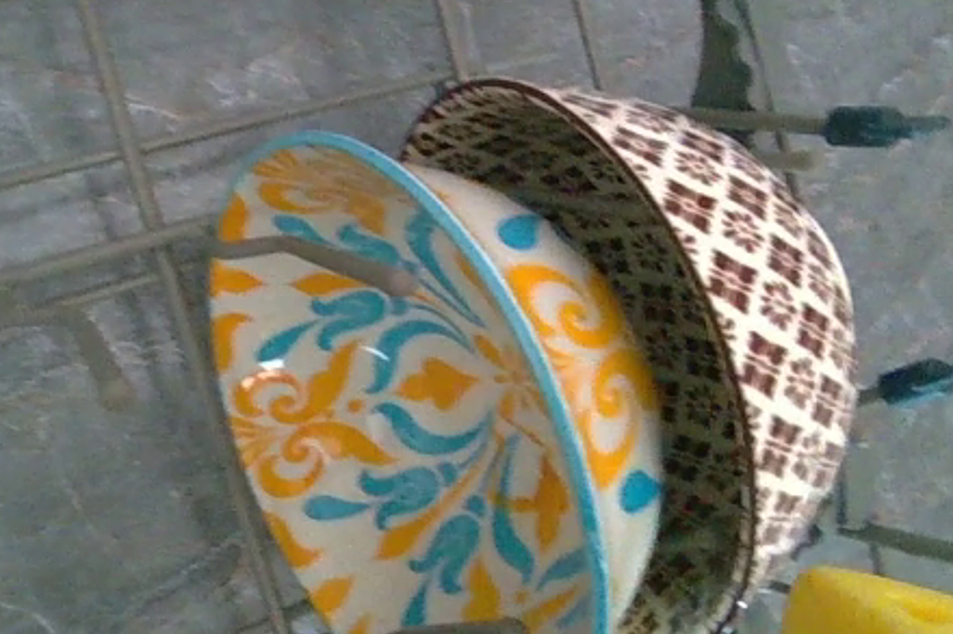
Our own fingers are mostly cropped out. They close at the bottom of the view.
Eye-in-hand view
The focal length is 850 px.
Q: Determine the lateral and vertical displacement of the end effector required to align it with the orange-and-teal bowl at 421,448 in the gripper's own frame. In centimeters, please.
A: right by 1.1, down by 5.3
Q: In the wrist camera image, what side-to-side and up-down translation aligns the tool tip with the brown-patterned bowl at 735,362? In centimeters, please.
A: right by 5.2, up by 0.9
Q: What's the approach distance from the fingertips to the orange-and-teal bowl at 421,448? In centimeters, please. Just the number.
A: 10.0
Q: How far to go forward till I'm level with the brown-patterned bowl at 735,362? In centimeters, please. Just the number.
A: 3.7
